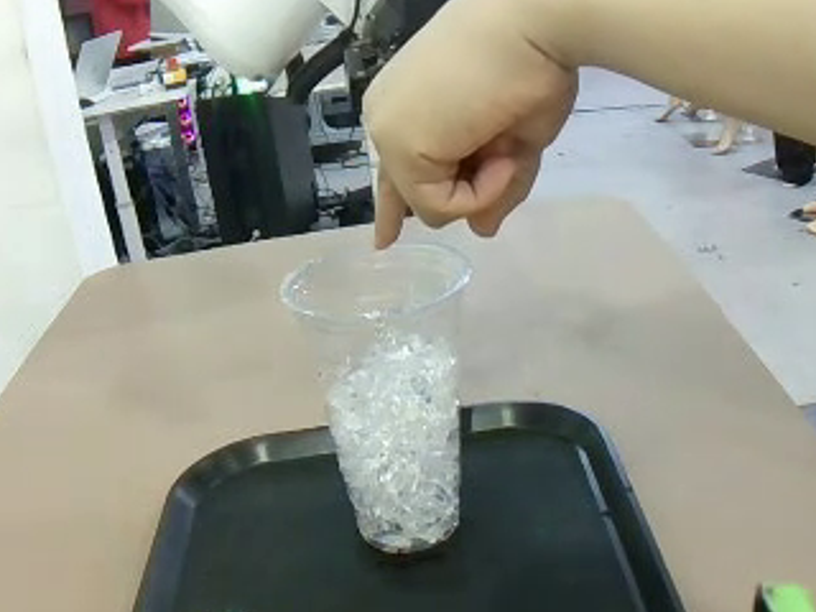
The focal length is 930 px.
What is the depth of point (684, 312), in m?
0.68
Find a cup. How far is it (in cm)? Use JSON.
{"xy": [365, 355], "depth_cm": 41.9}
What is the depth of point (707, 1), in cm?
29.1
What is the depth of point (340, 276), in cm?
45.1
